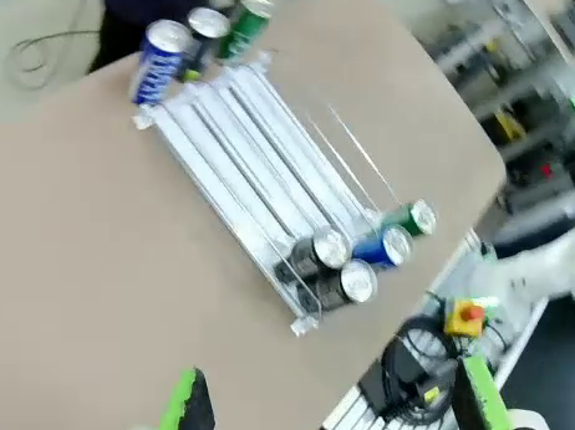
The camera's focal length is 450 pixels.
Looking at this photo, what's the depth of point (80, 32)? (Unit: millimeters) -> Depth: 1580 millimeters.
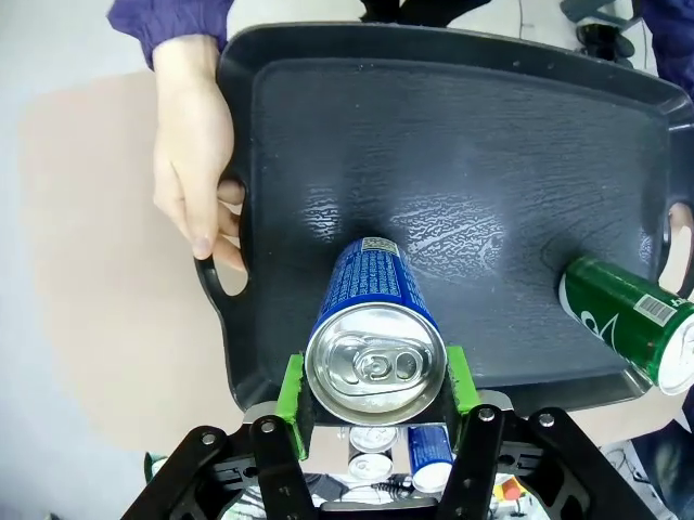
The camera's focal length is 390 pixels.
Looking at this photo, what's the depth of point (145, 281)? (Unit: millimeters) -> Depth: 474 millimeters.
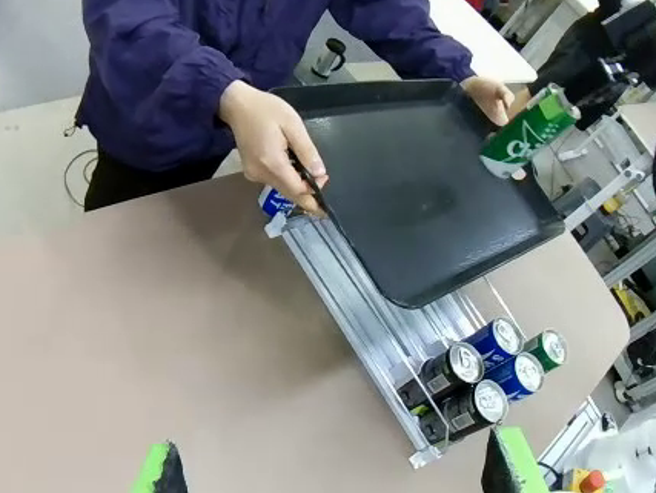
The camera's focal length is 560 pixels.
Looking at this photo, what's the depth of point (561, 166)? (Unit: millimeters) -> Depth: 3105 millimeters.
